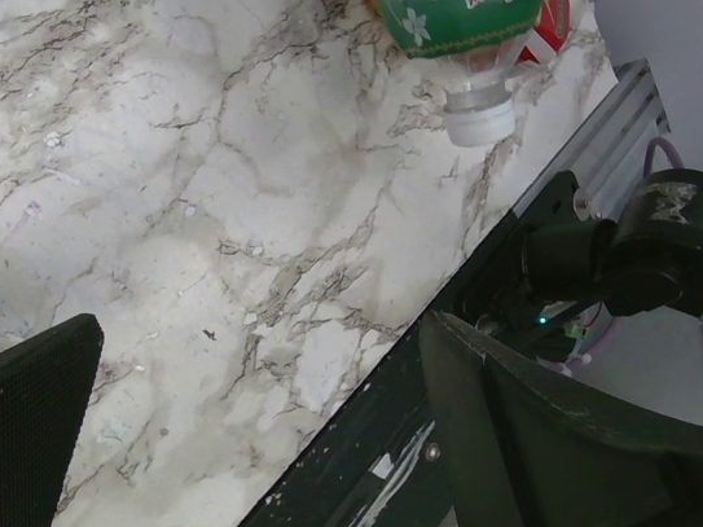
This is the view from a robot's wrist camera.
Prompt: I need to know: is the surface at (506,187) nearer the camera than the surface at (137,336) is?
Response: no

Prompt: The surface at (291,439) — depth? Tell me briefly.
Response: It's roughly 32.2 centimetres from the lens.

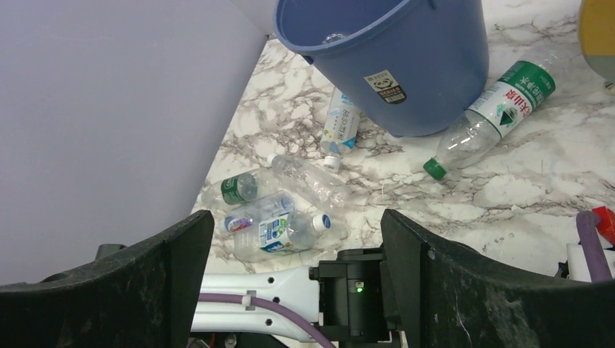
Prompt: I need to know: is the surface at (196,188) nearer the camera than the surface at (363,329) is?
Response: no

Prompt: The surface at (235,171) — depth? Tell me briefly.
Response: It's roughly 80.8 centimetres from the lens.

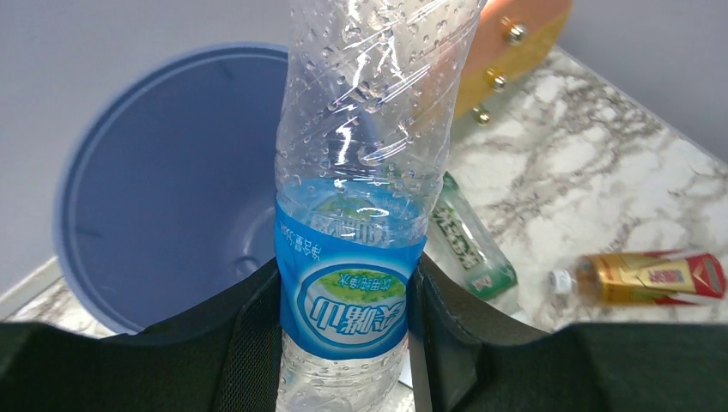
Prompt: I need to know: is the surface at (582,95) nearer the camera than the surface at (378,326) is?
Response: no

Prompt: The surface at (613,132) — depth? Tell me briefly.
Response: It's roughly 56.4 centimetres from the lens.

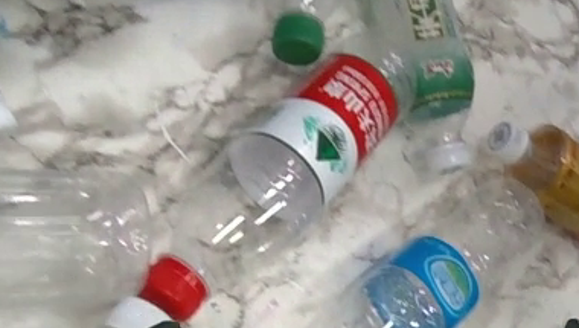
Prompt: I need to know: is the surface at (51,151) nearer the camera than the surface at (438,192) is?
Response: yes

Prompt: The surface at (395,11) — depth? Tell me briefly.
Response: It's roughly 47.6 centimetres from the lens.

